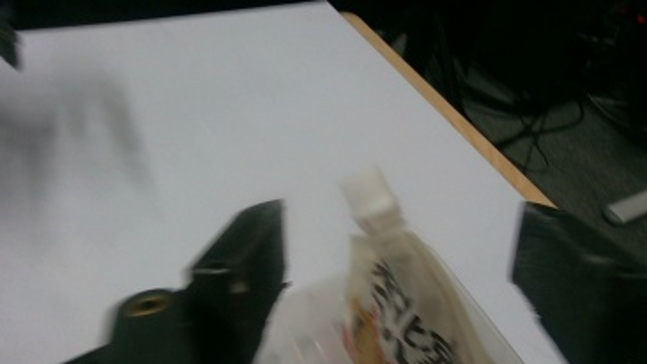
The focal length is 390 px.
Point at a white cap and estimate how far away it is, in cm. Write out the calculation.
Position in the image: (372, 198)
Edges: (350, 210), (391, 194)
Apparent size = sqrt((391 - 350)^2 + (210 - 194)^2) = 44 px
Actual size: about 1.7 cm
Depth = focal length * actual size / apparent size = 390 * 1.7 / 44 = 15.1 cm
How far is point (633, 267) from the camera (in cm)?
6.8
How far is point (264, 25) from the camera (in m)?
0.553
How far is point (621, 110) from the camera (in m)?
1.705
